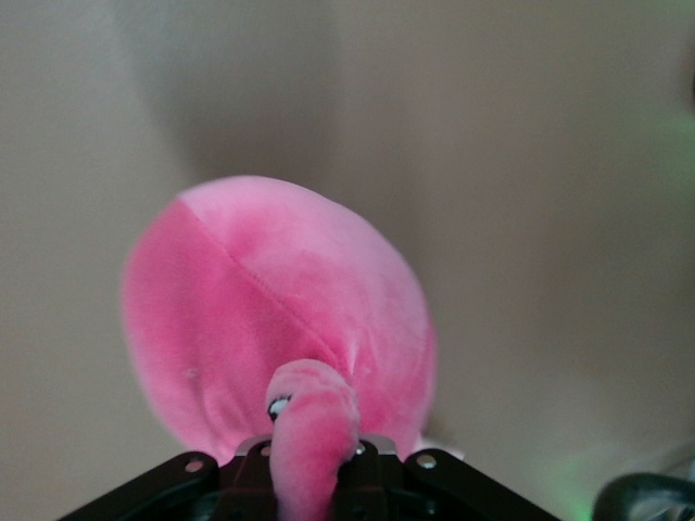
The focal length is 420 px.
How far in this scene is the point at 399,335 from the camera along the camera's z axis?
203 mm

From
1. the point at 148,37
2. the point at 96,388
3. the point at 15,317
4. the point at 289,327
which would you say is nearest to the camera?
the point at 289,327

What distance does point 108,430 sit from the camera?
0.434 meters

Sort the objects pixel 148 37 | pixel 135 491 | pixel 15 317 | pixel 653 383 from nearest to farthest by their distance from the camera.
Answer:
pixel 135 491 < pixel 148 37 < pixel 15 317 < pixel 653 383

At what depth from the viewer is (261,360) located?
179 millimetres

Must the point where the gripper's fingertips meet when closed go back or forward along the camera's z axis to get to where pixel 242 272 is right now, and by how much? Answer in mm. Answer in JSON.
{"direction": "forward", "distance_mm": 19}

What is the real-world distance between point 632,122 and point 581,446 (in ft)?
1.824

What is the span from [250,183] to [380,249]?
0.071 meters

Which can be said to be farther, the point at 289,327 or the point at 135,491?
the point at 289,327

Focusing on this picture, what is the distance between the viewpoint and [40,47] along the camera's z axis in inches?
11.81

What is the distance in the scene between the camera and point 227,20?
0.329 metres

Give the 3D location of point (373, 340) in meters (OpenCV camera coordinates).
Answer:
(0.011, 0.036, 0.195)

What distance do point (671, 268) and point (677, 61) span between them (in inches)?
11.85

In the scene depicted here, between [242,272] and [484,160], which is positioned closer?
[242,272]

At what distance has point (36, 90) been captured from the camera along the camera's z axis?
1.012 ft

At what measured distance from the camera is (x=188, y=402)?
7.46 inches

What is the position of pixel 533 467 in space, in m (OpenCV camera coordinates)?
(0.315, 0.352, 0.715)

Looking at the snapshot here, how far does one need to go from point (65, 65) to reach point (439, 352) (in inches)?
18.75

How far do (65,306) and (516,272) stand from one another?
49.1 cm

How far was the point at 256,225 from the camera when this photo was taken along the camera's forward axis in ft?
0.615

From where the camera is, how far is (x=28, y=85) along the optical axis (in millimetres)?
306

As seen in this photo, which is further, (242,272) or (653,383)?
(653,383)

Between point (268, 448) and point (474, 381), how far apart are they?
51.6 centimetres

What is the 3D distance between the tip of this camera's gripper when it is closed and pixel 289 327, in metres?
0.038

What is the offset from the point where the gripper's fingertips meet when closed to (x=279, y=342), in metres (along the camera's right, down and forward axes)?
(-0.019, -0.026, 0.014)

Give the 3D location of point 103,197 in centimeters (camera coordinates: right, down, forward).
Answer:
(-20.7, -5.5, 35.0)

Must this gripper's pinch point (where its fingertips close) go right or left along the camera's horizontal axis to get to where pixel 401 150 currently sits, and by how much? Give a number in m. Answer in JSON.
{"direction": "right", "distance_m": 0.062}
